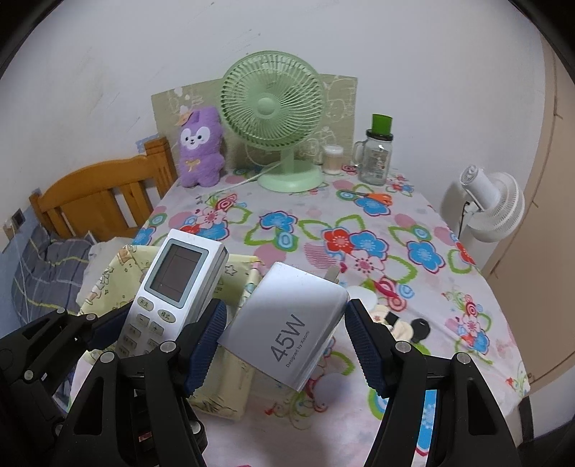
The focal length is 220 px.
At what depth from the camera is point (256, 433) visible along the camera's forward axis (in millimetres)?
167

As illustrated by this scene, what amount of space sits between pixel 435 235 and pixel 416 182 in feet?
1.310

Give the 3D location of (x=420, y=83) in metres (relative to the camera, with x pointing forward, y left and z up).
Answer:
(0.443, -0.412, 0.499)

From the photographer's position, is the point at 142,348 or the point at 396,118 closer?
the point at 142,348

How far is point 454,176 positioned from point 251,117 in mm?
783

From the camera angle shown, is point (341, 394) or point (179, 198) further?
point (179, 198)

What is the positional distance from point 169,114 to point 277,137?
1.267ft

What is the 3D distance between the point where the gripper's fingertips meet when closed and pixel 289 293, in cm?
2.6

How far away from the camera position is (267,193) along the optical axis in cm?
51.5

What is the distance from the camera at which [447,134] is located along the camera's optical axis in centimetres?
54.6

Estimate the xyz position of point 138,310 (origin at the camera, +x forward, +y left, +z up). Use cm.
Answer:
(11.2, 9.2, -4.0)

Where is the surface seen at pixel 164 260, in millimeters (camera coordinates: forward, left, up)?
(129, 79, -9)

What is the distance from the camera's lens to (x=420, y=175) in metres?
0.662

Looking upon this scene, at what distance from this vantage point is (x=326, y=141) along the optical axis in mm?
597

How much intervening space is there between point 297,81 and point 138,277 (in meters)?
0.414

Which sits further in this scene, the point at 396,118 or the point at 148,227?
the point at 396,118

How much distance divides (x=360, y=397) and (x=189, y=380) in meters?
0.212

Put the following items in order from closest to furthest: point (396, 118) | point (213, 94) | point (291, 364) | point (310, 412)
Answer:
point (291, 364)
point (310, 412)
point (213, 94)
point (396, 118)

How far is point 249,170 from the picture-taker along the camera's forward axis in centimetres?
61.8

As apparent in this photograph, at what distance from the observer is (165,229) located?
42.8cm

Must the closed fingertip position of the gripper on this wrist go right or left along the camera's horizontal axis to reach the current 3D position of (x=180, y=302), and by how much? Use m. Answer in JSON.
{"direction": "left", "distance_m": 0.061}

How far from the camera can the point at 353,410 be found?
0.597 ft

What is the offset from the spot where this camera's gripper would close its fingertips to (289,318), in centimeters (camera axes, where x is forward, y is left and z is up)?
(-3.0, -0.1, 0.3)

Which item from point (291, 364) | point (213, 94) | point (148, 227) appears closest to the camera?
point (291, 364)

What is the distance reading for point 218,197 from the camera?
506 millimetres

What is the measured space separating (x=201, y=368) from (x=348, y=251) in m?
0.322

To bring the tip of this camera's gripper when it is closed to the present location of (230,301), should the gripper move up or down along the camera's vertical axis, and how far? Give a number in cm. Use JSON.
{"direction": "down", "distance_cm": 3.3}
